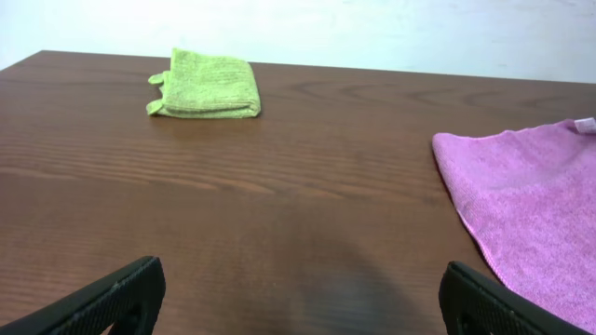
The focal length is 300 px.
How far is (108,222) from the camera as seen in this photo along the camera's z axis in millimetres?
286

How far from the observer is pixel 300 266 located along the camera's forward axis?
0.854 feet

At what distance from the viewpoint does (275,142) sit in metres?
0.394

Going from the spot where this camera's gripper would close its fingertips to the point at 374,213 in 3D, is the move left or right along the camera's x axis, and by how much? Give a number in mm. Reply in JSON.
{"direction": "right", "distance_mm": 77}

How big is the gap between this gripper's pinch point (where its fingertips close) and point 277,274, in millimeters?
169

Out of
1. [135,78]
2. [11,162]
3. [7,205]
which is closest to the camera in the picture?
[7,205]

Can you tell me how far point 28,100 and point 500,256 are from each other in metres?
0.642

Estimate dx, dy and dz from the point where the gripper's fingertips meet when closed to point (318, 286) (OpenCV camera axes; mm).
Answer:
(16, 63, 152)

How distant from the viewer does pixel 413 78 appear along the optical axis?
0.567m

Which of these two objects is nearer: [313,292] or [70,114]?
[313,292]

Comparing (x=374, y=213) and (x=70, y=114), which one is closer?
(x=374, y=213)

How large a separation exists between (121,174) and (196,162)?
8.2 centimetres

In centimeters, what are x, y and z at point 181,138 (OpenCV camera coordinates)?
(-15.5, -3.9, 39.2)

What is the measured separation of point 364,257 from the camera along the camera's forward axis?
0.270m

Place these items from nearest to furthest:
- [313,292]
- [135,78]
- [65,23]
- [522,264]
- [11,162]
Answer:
[313,292] < [522,264] < [11,162] < [135,78] < [65,23]

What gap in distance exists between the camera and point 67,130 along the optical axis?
39.5 cm

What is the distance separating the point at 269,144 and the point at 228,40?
0.312m

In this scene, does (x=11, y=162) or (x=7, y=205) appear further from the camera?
(x=11, y=162)

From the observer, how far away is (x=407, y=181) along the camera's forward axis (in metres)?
0.348

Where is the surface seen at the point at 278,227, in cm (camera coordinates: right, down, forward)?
(-2.1, 5.7, 29.2)

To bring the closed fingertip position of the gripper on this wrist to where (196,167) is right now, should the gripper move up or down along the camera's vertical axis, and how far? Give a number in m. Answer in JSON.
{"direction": "up", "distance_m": 0.035}

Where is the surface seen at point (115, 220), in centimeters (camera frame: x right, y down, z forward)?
(-17.8, 5.0, 28.9)

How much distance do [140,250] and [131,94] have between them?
12.16 inches

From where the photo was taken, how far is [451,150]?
378 mm

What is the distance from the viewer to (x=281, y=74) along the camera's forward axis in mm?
553

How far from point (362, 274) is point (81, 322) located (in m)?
0.227

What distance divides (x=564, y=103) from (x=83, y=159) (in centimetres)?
73.7
